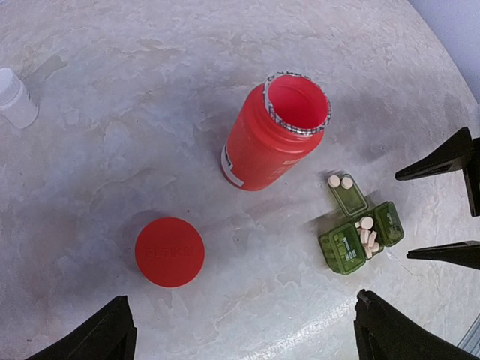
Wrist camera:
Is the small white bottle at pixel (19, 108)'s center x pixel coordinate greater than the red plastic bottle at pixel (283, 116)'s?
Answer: no
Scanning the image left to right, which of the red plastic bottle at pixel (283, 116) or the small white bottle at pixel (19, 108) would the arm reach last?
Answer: the red plastic bottle
